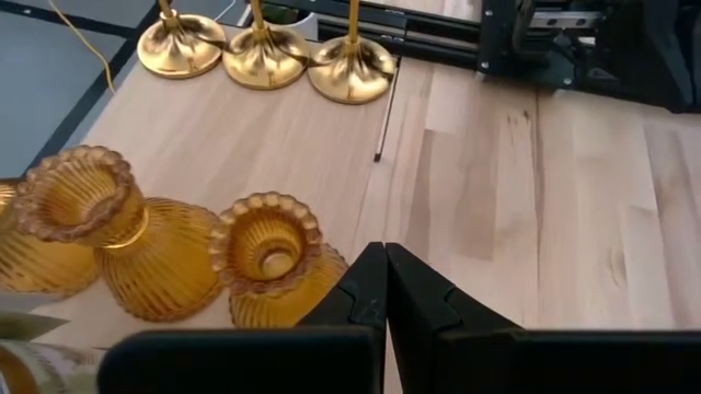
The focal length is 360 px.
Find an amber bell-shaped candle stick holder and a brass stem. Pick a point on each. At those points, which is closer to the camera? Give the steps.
Amber bell-shaped candle stick holder: pixel (81, 204), depth: about 13.7 cm
Brass stem: pixel (354, 39), depth: about 25.4 cm
Compare the depths: 13.7 < 25.4
Closer to the camera: amber bell-shaped candle stick holder
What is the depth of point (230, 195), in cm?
22.6
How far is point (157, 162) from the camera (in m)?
0.234
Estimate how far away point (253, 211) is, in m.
0.130
